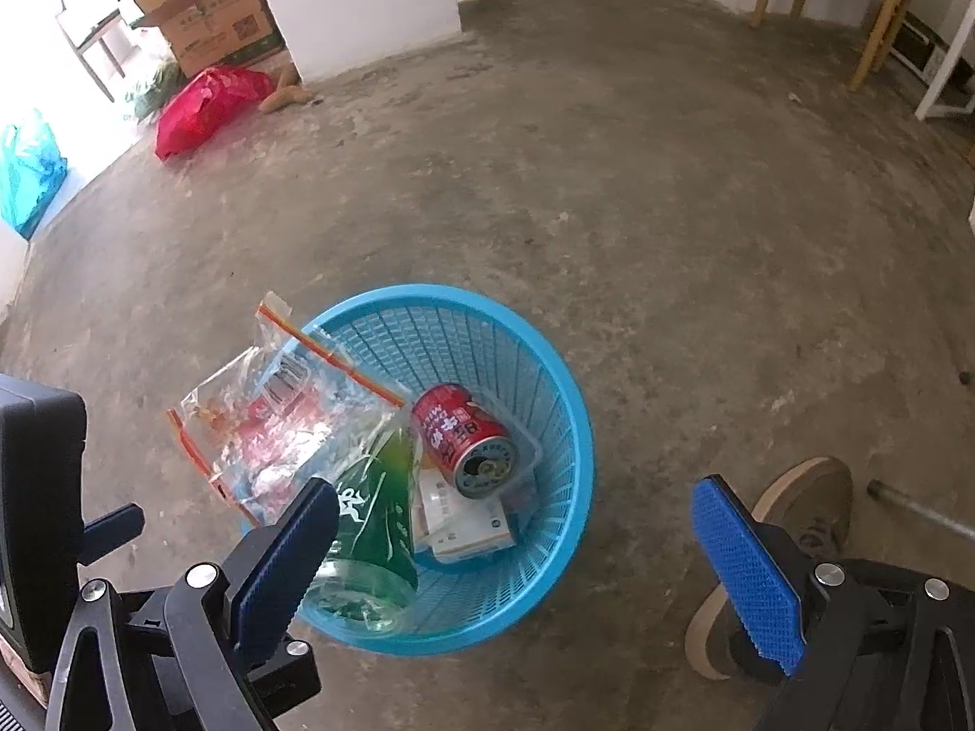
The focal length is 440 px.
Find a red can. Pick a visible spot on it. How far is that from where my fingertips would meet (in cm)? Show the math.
Where the fingertips would meet: pixel (515, 486), depth: about 12.9 cm
Red can: pixel (468, 442), depth: about 27.9 cm
Ahead = object depth - fingertip depth = 27.9 - 12.9 = 15.0 cm
Right of the fingertips: about -2.9 cm
Down from the fingertips: about 1.3 cm
Total distance = sqrt(ahead^2 + right^2 + down^2) = sqrt(15.0^2 + (-2.9)^2 + 1.3^2) = 15.3 cm
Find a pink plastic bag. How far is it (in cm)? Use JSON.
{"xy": [218, 91], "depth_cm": 62.9}
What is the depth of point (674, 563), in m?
0.399
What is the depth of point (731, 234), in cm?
53.5
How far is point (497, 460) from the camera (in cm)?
29.1
